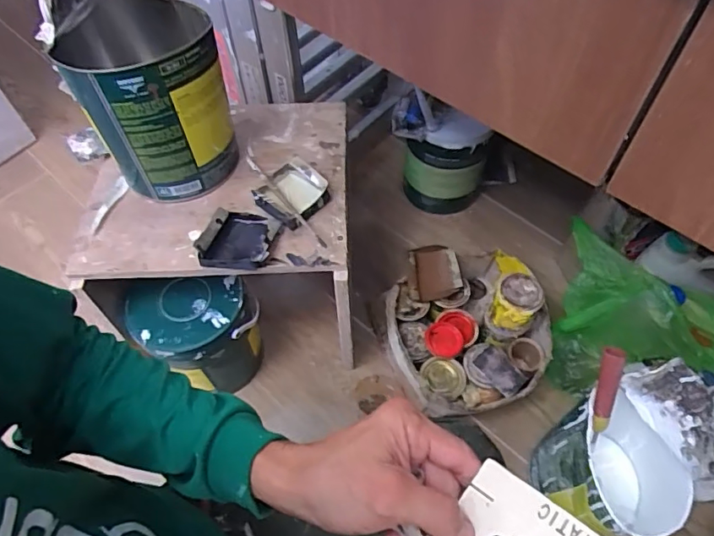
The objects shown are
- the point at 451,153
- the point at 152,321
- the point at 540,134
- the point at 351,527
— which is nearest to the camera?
the point at 351,527

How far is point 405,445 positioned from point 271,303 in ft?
2.18

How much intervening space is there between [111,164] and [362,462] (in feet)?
1.87

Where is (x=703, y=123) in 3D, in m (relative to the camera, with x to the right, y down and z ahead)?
(0.190, -0.079, 0.283)

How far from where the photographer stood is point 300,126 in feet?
2.44

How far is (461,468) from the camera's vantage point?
12.11 inches

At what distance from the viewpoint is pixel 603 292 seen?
29.17 inches

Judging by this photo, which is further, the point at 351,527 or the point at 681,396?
the point at 681,396

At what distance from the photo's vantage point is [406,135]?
0.89 metres

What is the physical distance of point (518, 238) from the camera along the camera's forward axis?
40.17 inches

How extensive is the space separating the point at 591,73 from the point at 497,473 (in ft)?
0.81

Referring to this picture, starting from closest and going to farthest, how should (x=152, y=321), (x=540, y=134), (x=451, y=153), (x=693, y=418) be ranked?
1. (x=540, y=134)
2. (x=693, y=418)
3. (x=152, y=321)
4. (x=451, y=153)

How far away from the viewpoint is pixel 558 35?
312mm

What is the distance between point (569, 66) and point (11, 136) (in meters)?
1.08

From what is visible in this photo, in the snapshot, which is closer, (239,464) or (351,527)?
(351,527)

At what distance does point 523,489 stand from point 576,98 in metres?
0.24

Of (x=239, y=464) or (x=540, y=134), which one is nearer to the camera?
(x=239, y=464)

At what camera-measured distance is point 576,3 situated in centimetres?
29.0

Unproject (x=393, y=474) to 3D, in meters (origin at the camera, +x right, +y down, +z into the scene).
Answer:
(0.020, 0.113, 0.285)

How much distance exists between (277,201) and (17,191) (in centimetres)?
70.1

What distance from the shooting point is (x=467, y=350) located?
0.81 meters

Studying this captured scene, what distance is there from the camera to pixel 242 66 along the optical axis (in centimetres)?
81.7

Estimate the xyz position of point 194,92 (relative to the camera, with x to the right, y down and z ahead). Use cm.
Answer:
(-18.0, -19.5, 57.9)
